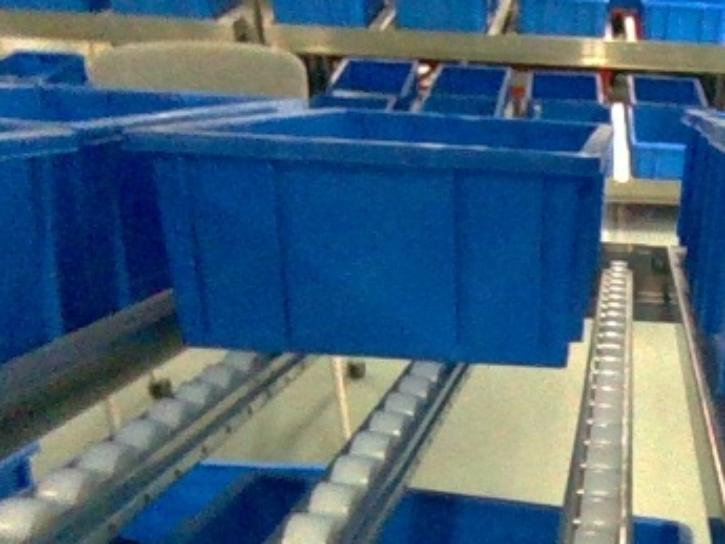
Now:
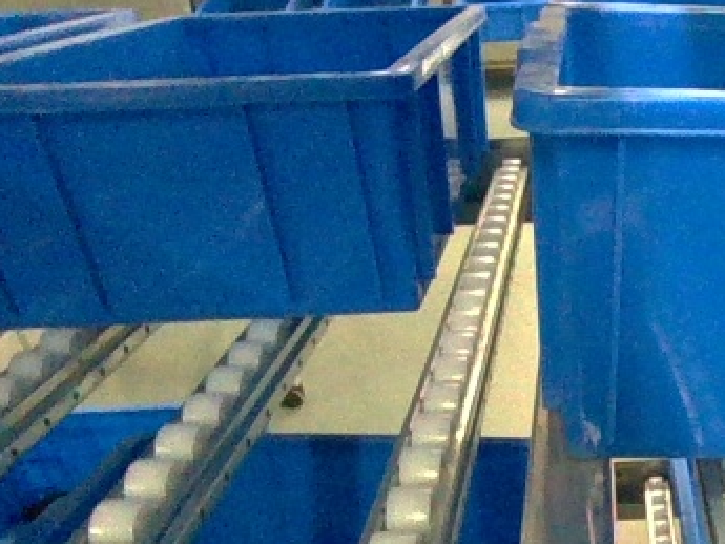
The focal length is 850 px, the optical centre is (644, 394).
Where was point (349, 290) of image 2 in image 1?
[511, 341]
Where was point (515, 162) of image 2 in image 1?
[622, 264]
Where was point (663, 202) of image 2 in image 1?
out of view
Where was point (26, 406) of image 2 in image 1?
[215, 409]
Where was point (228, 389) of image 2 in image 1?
[402, 412]
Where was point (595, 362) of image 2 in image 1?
out of view
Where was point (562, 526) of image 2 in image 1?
out of view
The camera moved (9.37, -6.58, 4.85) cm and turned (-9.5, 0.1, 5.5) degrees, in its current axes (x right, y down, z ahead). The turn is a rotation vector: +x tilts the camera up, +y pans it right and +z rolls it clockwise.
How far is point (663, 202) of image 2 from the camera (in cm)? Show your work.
Match in image 1: out of view, so can't triangulate
Depth ≈ 33.5 cm
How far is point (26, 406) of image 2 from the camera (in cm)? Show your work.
Match in image 1: (215, 409)
Lens distortion: too large to triangulate
Depth ≈ 54.2 cm
